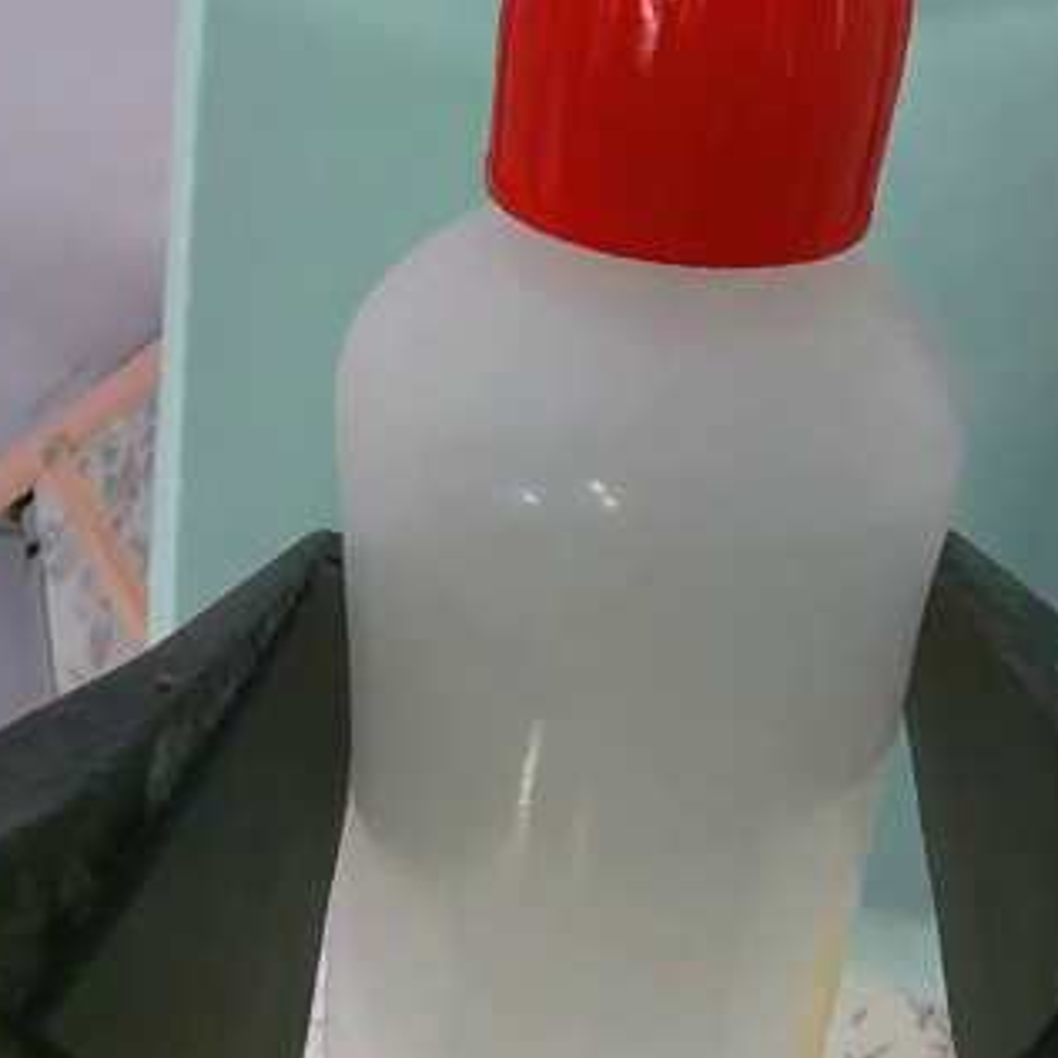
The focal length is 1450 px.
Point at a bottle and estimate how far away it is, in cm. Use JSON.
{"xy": [651, 423], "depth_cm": 11.1}
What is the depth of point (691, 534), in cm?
11.2
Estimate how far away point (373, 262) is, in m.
0.388
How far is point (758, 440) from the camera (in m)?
0.112
